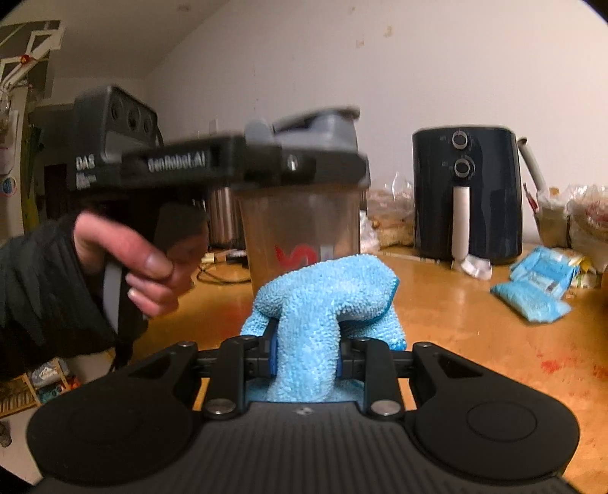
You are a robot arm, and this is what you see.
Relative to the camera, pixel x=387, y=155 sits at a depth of 102 cm.
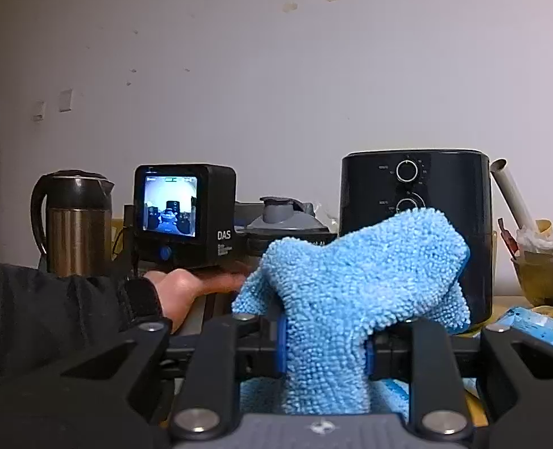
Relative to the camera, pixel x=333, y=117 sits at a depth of 115 cm.
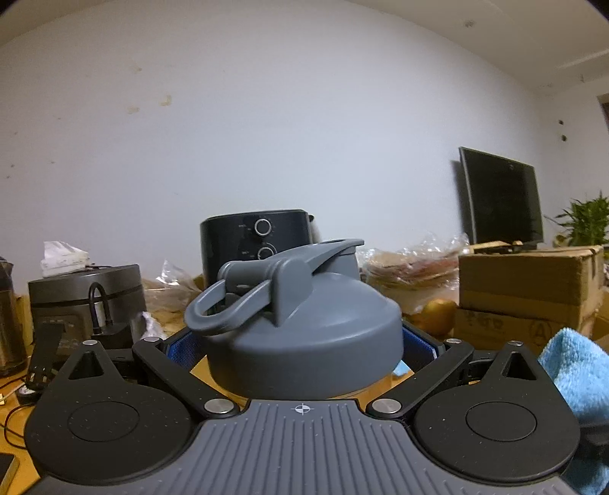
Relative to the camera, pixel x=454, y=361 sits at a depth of 8 cm.
